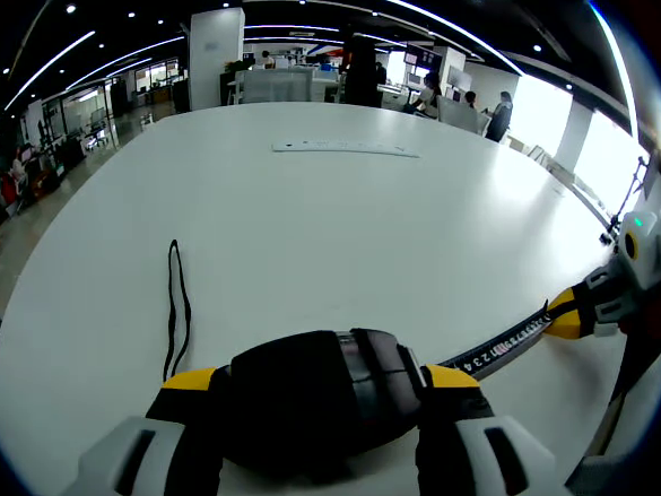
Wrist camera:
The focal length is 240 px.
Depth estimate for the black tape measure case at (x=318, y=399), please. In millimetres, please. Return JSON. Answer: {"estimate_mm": 56}
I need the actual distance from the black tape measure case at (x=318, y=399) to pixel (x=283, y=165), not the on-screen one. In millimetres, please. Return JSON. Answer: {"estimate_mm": 335}
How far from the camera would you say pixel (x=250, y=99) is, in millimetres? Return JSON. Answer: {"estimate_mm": 1237}
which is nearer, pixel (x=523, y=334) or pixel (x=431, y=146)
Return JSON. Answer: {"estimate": "pixel (x=523, y=334)"}
